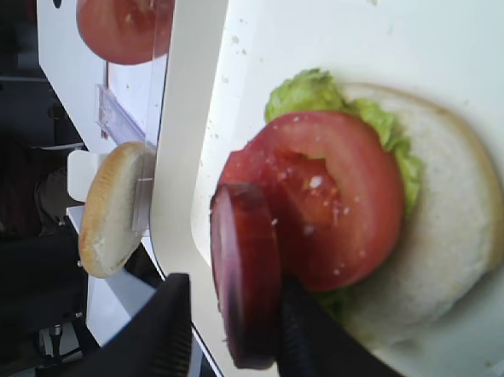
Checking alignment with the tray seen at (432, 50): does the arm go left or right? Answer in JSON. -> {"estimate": "right"}
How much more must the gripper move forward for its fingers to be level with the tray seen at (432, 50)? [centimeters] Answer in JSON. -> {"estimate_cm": 2.5}
